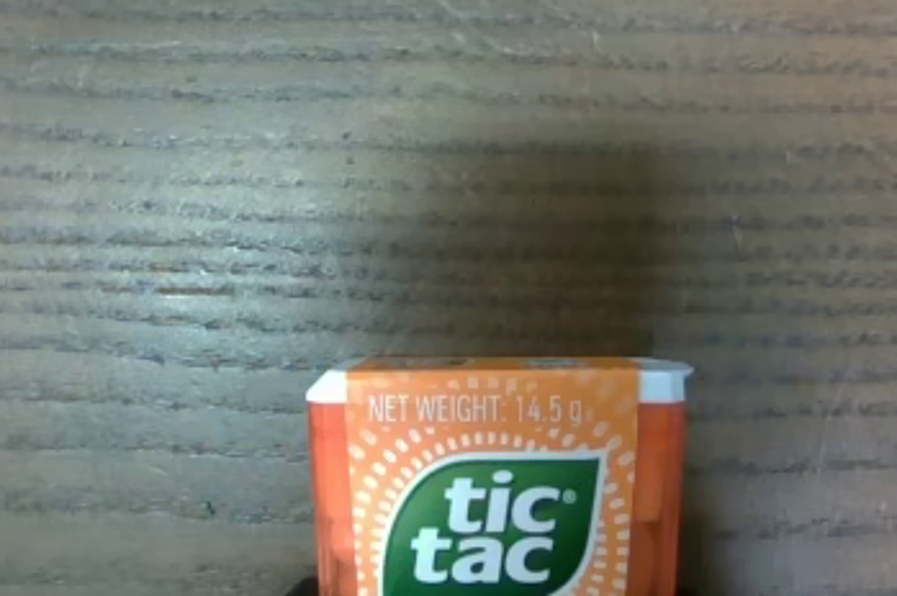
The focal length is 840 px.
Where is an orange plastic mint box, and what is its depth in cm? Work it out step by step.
Position in the image: (494, 461)
Opposite edges: (319, 575), (674, 575)
Apparent span = 674 − 319 = 355 px
Physical span ≈ 3.1 cm
Depth = focal length × physical span / apparent span = 840 × 3.1 / 355 = 7.3 cm
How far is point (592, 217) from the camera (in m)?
0.094
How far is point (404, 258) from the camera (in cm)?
9.4
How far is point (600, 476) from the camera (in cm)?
7.1
